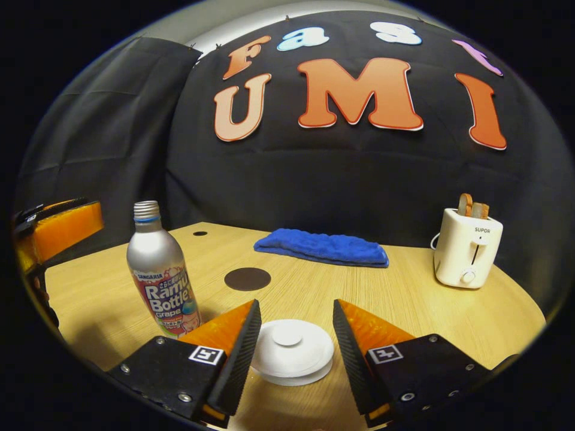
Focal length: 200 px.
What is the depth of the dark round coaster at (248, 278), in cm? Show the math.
Physical size ≈ 8.7 cm
Opposite edges: (224, 279), (271, 279)
Size in pixels = 271 − 224 = 47 px
Distance from the camera = focal length × physical size / size in pixels = 200 × 8.7 / 47 = 37.0 cm
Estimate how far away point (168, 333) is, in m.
0.15
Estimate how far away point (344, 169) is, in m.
0.48
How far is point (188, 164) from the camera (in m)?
0.67
